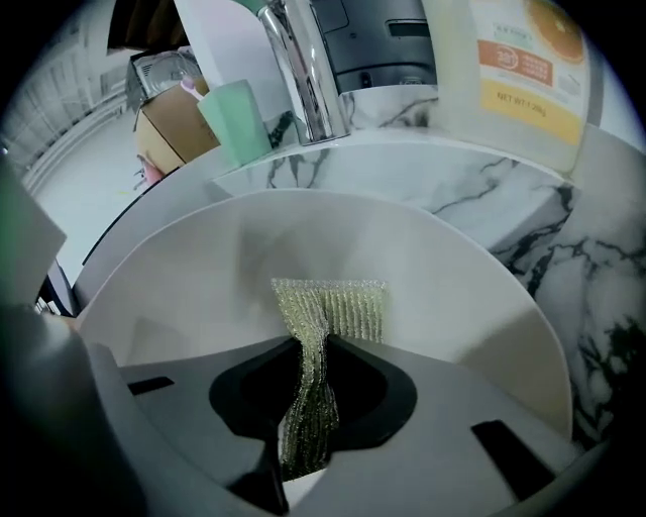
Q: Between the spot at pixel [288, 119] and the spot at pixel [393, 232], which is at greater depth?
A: spot at pixel [288, 119]
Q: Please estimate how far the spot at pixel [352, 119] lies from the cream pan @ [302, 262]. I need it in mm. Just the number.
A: 155
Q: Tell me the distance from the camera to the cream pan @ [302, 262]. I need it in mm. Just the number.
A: 136
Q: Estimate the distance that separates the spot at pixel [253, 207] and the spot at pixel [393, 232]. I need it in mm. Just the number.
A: 113
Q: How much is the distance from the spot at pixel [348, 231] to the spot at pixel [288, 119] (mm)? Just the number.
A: 166
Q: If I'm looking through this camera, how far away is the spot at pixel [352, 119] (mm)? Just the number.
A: 123
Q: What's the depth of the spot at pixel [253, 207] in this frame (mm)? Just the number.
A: 123
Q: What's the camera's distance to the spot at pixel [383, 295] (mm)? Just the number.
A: 112
